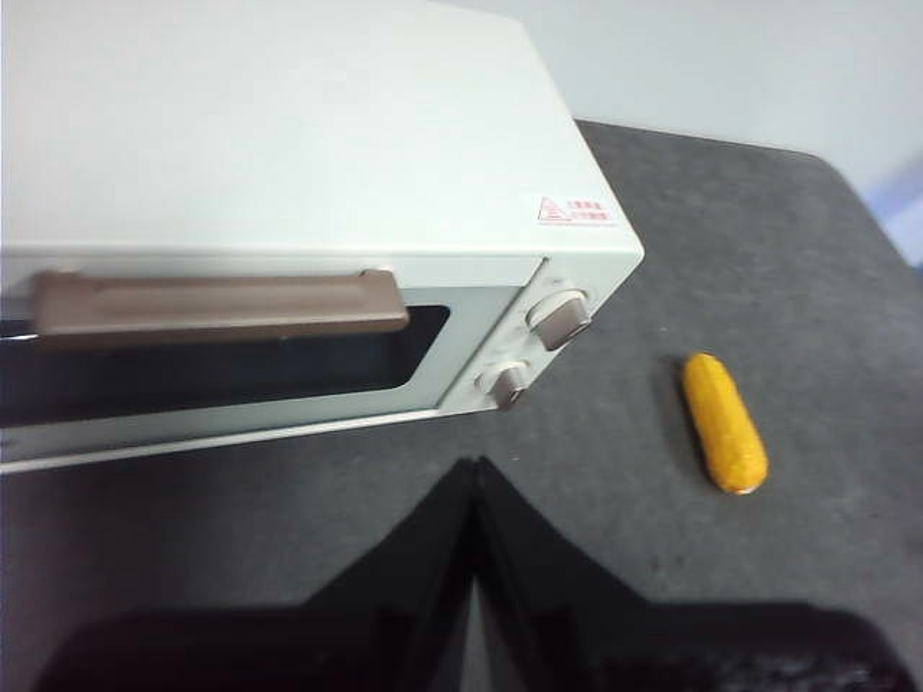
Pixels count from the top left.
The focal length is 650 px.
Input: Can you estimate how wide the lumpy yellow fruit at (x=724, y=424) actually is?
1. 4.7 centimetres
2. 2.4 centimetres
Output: 1
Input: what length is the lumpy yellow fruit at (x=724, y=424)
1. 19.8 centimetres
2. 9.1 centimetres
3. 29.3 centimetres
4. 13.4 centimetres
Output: 4
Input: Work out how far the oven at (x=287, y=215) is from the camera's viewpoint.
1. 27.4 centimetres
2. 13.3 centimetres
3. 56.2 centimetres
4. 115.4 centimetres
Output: 1
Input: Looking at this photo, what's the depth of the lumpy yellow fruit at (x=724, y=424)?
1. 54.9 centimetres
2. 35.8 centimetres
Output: 1
